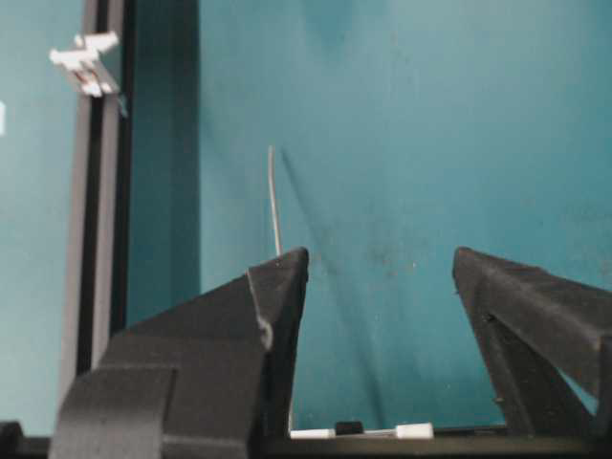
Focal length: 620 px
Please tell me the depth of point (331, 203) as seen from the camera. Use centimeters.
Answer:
29.4 cm.
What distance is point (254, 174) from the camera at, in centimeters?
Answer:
30.1 cm.
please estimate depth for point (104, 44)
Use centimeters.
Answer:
27.0 cm.
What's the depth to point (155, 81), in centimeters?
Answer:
32.0 cm.
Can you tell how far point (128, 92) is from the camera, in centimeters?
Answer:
29.0 cm.
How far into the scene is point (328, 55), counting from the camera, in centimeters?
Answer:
31.8 cm.
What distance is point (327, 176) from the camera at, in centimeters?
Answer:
29.8 cm.
